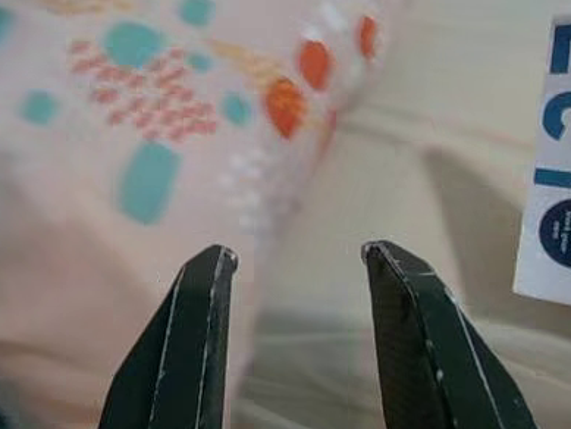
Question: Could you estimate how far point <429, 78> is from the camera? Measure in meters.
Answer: Along the camera's viewing axis, point <429, 78> is 0.482 meters out.

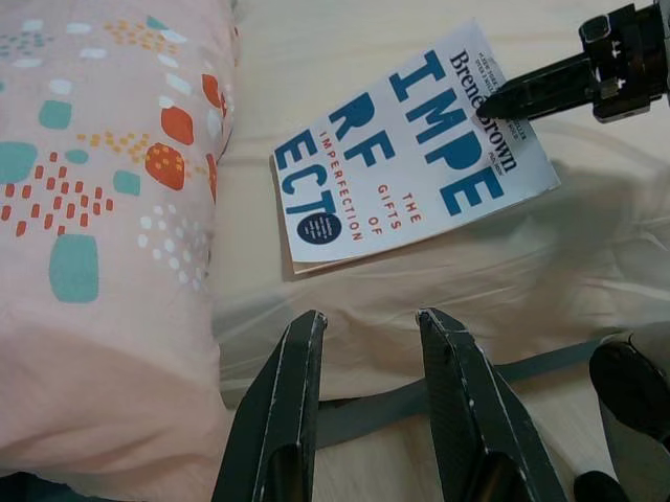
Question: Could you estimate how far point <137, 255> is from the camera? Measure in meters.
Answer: Along the camera's viewing axis, point <137, 255> is 0.245 meters out.

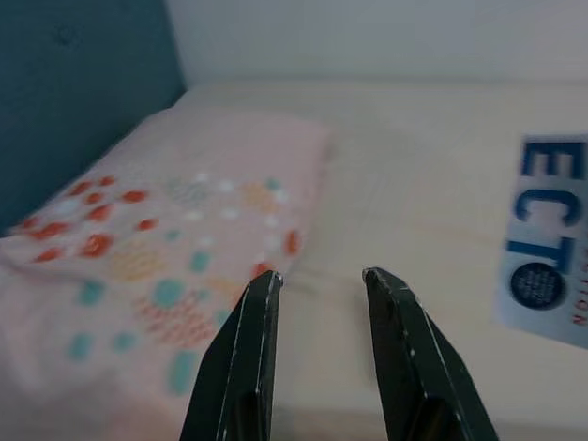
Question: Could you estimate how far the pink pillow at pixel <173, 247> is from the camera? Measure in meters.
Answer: Along the camera's viewing axis, the pink pillow at pixel <173, 247> is 0.420 meters out.

